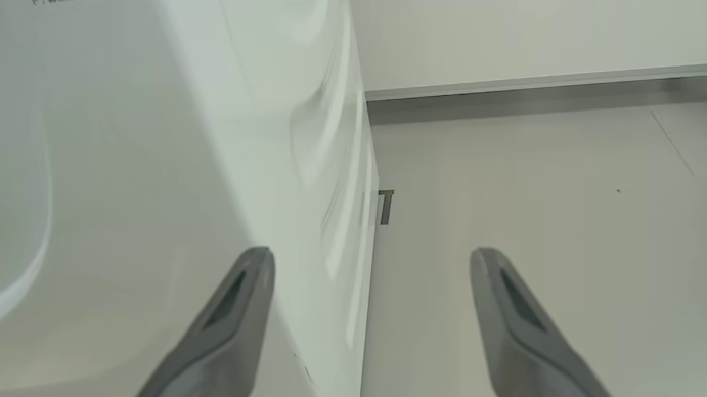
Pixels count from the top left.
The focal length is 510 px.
Operator: Which is closer: point (269, 184), point (301, 59)? Reply in plain English.
Robot: Measured from the camera, the closer of point (269, 184) and point (301, 59) is point (269, 184).
Operator: Distance from point (269, 184) to point (89, 37)? Reply in plain English.
Robot: Point (89, 37) and point (269, 184) are 0.110 m apart.
Operator: What's the depth to point (152, 220)? Reply in plain English.
Robot: Point (152, 220) lies at roughly 0.243 m from the camera.
Operator: How much distance separates the camera from point (627, 28)? Reply in plain English.
Robot: The range from the camera to point (627, 28) is 0.746 m.
Operator: camera to point (89, 37) distance pls
Reply in plain English.
Robot: The distance between the lens and point (89, 37) is 0.193 m.
Operator: Camera distance of point (556, 205)? Reply in plain English.
Robot: The camera sees point (556, 205) at a depth of 0.666 m.
Operator: For this image, determine the depth of point (497, 32). Reply in plain English.
Robot: Point (497, 32) appears at a camera distance of 0.767 m.
